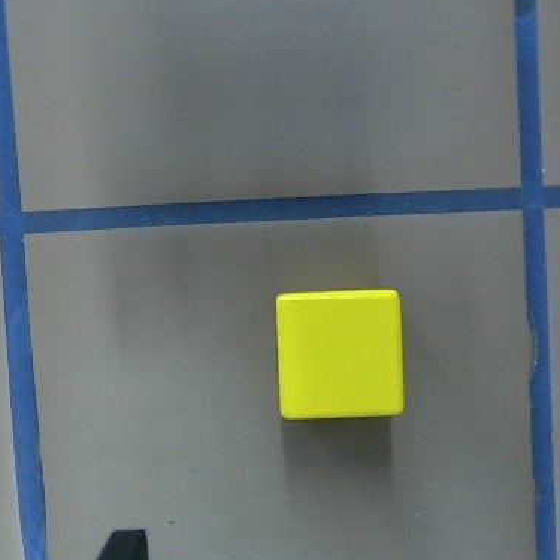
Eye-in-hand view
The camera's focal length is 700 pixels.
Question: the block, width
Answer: Maybe 0.050 metres.

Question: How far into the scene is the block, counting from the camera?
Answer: About 0.280 metres from the camera.

